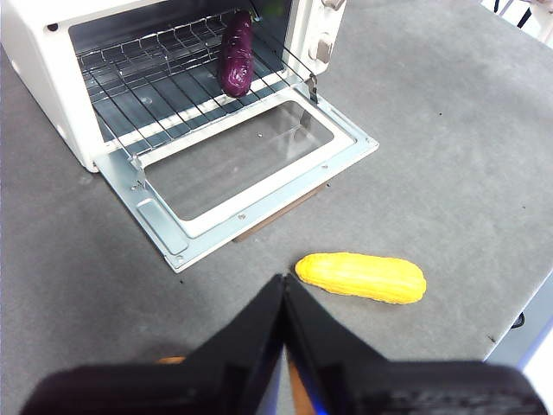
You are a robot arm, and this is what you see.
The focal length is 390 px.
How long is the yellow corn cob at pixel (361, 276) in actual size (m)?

0.14 metres

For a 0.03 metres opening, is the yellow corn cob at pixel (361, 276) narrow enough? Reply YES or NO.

NO

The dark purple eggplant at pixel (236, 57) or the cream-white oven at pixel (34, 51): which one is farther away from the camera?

The dark purple eggplant

